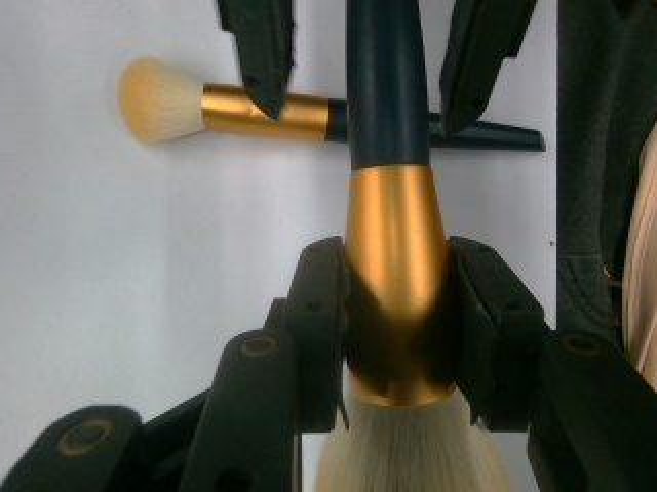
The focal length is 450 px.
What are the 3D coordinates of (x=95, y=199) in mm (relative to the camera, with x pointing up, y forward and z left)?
(18, 176, 89)

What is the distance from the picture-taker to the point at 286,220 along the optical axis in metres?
0.182

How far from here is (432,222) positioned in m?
0.078

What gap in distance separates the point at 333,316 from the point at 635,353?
0.251 metres

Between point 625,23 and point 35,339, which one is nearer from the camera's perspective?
point 35,339

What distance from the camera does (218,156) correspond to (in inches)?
7.15

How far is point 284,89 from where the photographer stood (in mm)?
109

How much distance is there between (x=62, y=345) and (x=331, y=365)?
0.472 feet

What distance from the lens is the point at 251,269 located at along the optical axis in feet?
0.587

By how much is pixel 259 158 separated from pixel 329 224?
3.9 cm

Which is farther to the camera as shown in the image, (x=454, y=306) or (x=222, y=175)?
(x=222, y=175)

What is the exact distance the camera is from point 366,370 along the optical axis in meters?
0.079

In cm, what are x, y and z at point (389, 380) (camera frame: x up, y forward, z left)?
(-2.3, 7.7, -1.1)

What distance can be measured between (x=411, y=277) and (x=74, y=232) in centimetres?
14.9

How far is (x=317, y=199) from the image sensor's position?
0.184 metres

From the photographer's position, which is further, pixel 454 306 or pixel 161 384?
pixel 161 384

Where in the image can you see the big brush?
(387,154)

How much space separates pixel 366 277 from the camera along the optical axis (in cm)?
7.7
